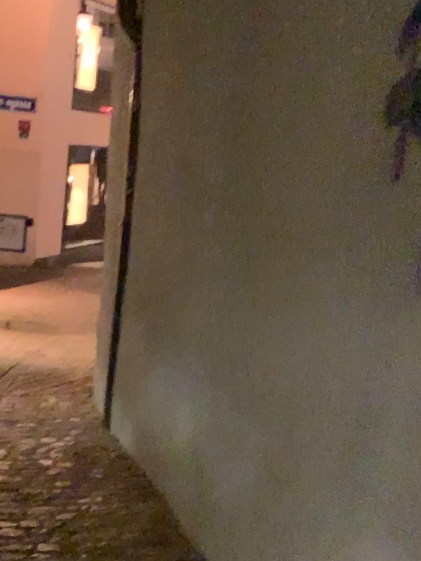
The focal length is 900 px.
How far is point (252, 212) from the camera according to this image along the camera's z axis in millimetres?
2920

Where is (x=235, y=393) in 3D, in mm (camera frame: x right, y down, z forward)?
(82, 376, 2973)

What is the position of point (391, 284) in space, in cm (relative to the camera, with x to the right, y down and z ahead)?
(40, 1, 200)

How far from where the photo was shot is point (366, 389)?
6.82 ft

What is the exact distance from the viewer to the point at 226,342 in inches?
122

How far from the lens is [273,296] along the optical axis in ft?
8.88

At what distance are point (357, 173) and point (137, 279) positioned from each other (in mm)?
2513

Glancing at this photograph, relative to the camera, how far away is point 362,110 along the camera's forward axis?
86.2 inches

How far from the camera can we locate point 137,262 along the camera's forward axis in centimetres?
459

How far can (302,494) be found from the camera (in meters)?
2.35

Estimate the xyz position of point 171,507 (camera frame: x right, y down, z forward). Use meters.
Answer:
(-0.16, 0.92, 3.59)

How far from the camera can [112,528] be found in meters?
3.33

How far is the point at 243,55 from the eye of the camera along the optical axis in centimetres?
301
